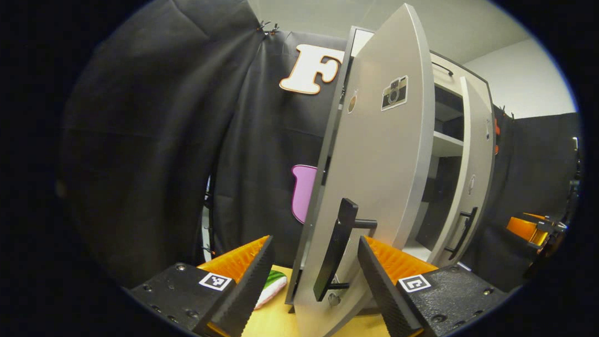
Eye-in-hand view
Prompt: Which would the camera see as farther away: pixel x=287, y=47 or pixel x=188, y=230?
Response: pixel x=287, y=47

Prompt: please estimate depth for pixel x=184, y=89
Report lengths in inches. Leave out the unit.
Response: 13

Prompt: So how far away from us is pixel x=213, y=208 in this picture in inches? Leave out the unit.
Response: 24

Prompt: Work out how far pixel x=261, y=135 is from the camera's viewpoint. Report lengths in inches. Leave out the unit.
Response: 26

